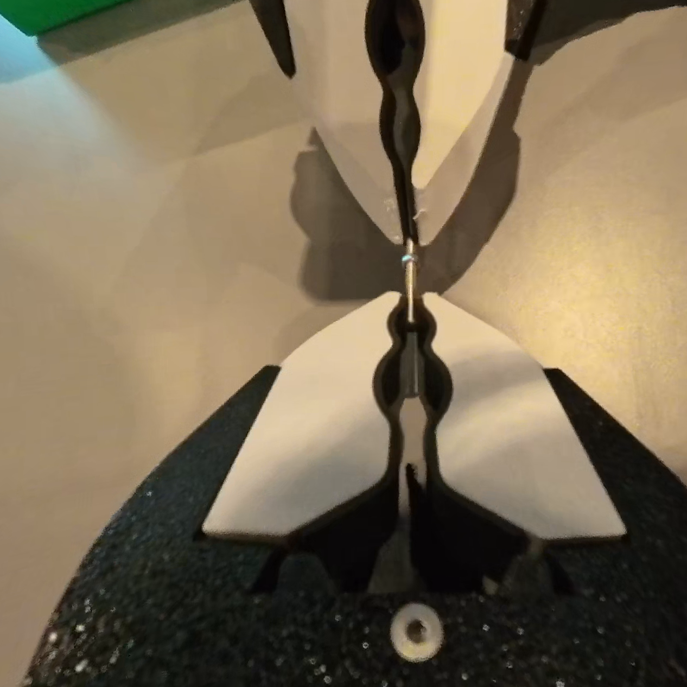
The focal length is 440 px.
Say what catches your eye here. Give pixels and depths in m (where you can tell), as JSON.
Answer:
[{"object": "table", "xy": [88, 286], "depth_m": 0.217}, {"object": "nut", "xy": [407, 258], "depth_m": 0.134}, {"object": "screw", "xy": [408, 292]}]

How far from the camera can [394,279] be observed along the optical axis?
165mm

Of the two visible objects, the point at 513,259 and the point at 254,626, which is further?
the point at 513,259

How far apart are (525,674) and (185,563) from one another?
4.5 centimetres

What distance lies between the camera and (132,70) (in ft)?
0.862

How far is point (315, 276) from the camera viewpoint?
0.177 meters

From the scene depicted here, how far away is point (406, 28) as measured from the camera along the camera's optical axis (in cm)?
16.0

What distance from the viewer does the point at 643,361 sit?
125 mm

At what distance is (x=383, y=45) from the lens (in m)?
0.131

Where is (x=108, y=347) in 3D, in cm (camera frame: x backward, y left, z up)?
(-20.1, 9.5, -0.1)

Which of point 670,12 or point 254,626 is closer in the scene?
point 254,626

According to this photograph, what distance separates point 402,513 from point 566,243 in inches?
4.27

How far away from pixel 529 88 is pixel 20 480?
0.257 metres

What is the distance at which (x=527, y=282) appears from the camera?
14.6 centimetres

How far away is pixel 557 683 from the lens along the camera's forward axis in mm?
44

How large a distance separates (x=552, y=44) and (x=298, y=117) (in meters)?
0.119

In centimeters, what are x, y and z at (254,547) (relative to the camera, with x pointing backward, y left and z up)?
(-6.6, 1.2, -2.9)
